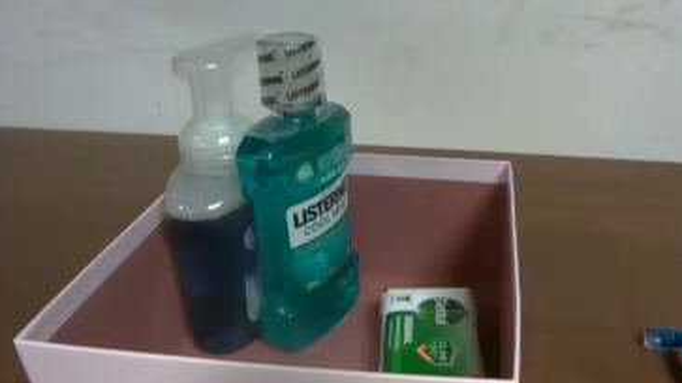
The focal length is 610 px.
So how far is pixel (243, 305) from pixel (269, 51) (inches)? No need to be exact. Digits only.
6
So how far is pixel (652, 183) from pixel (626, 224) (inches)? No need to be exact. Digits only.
4
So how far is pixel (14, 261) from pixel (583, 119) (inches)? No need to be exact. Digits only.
20
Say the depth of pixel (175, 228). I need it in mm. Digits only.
332
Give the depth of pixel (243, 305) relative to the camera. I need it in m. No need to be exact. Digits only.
0.35
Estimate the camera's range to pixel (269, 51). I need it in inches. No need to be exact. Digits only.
12
